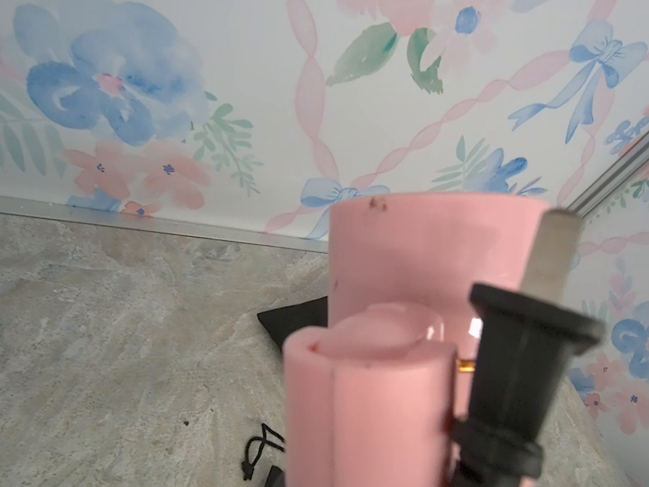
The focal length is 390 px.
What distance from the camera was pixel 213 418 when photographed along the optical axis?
37.6 cm

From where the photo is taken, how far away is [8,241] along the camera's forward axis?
41.3cm

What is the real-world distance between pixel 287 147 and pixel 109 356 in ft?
0.955

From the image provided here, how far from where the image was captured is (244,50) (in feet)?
1.376

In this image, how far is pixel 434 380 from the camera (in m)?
0.061

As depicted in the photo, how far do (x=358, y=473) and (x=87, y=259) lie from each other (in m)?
0.450

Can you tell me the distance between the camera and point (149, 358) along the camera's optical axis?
1.283ft

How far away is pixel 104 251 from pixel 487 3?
48.8cm

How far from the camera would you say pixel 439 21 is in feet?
1.455

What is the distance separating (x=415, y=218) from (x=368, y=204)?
0.041 feet

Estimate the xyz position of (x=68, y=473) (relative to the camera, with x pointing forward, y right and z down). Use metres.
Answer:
(0.308, -0.197, 0.168)

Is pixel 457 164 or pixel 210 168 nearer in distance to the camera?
pixel 210 168

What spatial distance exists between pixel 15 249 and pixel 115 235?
0.280ft

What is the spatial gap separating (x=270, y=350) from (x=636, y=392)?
67.8 centimetres

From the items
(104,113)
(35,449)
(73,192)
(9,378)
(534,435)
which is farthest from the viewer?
(73,192)

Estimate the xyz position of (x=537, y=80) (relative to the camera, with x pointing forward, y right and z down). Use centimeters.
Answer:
(53.1, 29.5, -20.8)

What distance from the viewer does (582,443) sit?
0.579 meters

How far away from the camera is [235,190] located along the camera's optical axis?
1.745 ft

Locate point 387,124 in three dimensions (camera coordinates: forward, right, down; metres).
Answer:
(0.521, 0.084, -0.143)

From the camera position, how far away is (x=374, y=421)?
0.194 feet

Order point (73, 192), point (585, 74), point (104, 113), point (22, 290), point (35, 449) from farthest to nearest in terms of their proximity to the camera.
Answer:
1. point (585, 74)
2. point (73, 192)
3. point (104, 113)
4. point (22, 290)
5. point (35, 449)

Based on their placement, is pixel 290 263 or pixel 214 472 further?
pixel 290 263

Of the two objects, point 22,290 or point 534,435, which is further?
point 22,290
